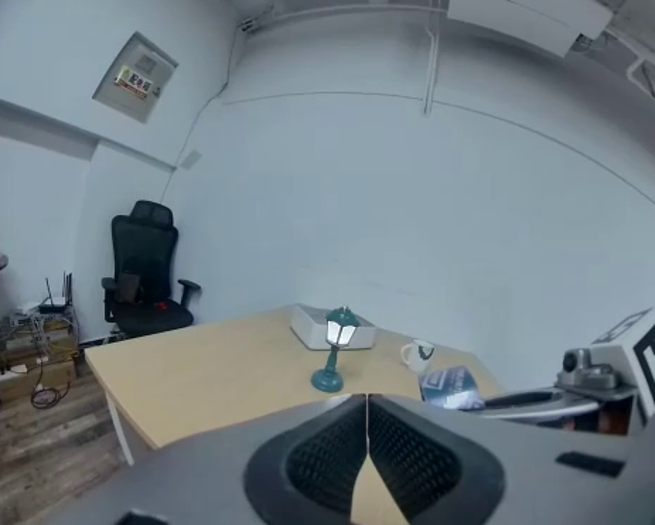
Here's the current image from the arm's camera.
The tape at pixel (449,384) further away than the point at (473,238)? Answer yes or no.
No.

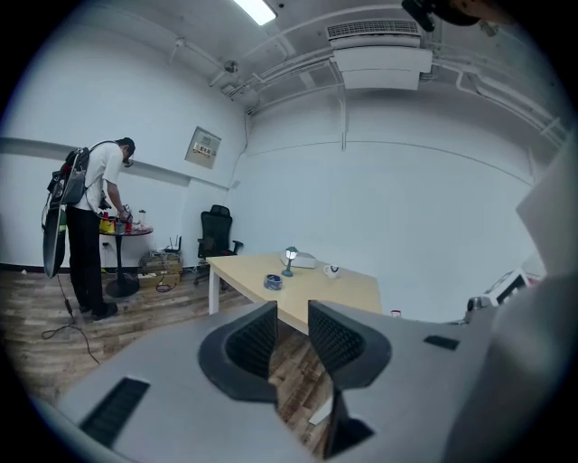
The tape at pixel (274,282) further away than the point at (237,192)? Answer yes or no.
No.

